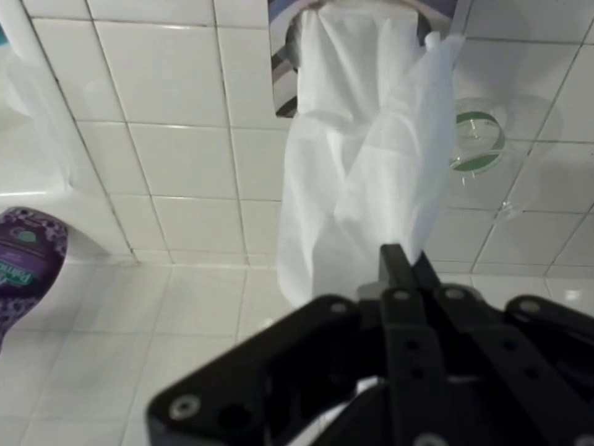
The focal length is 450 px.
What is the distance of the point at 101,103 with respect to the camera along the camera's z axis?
483mm

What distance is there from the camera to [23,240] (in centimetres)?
57.7

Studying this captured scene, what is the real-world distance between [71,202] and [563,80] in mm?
578

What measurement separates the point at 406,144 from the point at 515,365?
3.88 inches

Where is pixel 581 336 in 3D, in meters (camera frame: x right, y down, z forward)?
(0.067, 0.027, 0.104)

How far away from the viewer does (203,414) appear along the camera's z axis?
0.086 metres

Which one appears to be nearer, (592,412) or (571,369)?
(592,412)

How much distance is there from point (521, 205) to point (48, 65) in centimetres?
54.1

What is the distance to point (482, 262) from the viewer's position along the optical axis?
630 millimetres

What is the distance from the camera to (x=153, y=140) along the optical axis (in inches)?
20.27

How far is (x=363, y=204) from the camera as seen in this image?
17.8 centimetres

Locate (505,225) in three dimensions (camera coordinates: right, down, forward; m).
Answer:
(0.270, 0.004, 0.575)

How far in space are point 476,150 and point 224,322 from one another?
38.8cm

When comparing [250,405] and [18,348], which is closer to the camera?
[250,405]

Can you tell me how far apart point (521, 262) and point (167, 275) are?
1.666 feet

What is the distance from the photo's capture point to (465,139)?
43.0 centimetres

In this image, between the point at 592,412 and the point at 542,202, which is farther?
the point at 542,202

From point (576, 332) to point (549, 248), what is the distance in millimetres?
571

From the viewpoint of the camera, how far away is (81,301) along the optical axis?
2.128ft

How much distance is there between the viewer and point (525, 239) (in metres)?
0.591

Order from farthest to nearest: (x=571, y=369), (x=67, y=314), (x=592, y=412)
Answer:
(x=67, y=314) > (x=571, y=369) > (x=592, y=412)

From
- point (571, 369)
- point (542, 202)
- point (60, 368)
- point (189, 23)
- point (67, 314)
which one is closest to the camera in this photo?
point (571, 369)

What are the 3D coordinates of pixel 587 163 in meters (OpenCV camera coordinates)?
(0.328, -0.068, 0.496)
